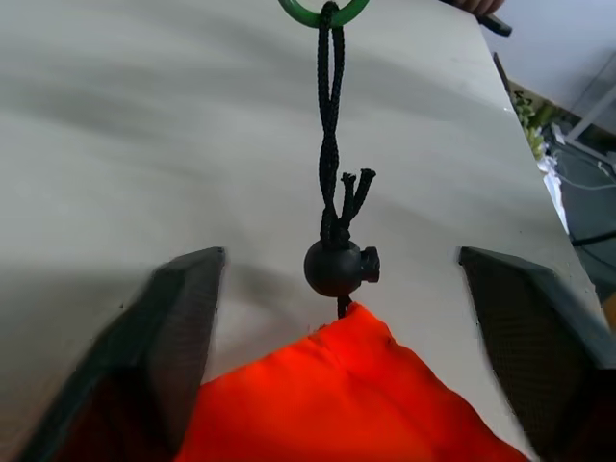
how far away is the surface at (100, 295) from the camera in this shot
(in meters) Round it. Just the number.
0.11
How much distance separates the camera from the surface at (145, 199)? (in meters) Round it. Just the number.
0.14
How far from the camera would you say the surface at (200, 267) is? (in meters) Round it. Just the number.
0.08
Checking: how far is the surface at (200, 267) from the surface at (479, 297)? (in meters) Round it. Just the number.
0.07
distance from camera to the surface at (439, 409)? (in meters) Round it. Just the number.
0.10
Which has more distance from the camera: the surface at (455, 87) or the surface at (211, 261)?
surface at (455, 87)
